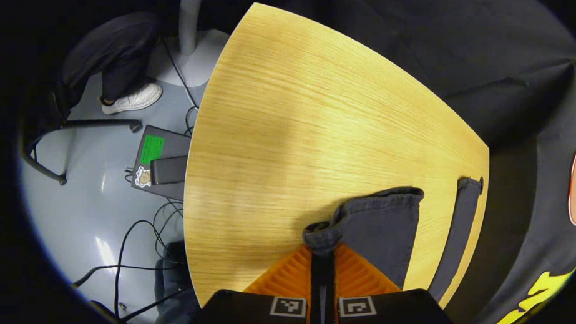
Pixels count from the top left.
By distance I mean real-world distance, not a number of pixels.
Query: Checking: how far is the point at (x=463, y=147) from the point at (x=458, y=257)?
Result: 31.3 centimeters
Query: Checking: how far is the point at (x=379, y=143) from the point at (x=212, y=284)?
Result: 20.4 centimeters
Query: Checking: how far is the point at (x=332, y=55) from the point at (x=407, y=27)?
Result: 52.4 centimeters
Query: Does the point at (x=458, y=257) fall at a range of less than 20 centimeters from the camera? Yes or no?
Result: no
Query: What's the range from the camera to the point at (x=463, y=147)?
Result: 29.3 centimeters
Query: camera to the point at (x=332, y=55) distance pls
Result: 16.0 centimeters
